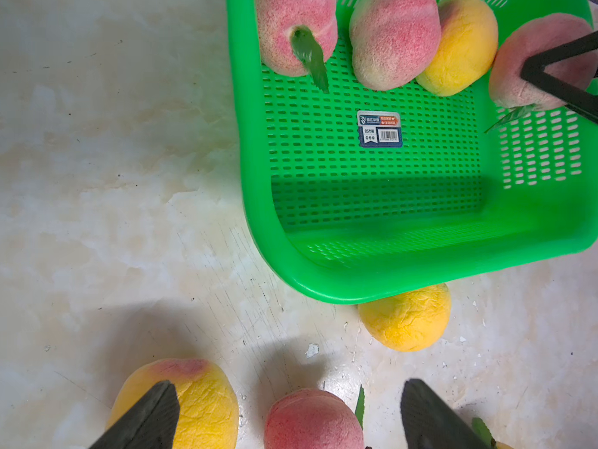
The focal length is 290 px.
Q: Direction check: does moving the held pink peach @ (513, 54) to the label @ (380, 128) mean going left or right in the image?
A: Left
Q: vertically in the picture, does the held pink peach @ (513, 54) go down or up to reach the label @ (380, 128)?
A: Down
